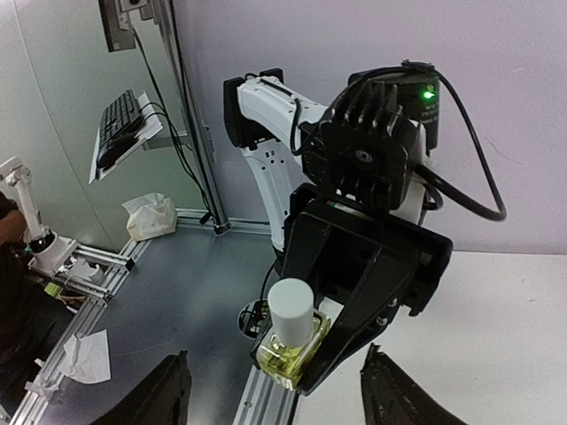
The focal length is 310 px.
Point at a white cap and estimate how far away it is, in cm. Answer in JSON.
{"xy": [290, 297], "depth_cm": 10.2}
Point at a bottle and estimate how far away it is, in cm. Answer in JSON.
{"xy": [299, 328], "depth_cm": 10.3}
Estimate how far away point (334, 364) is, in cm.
13.0
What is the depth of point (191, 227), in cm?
88.5
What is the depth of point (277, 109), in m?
0.345
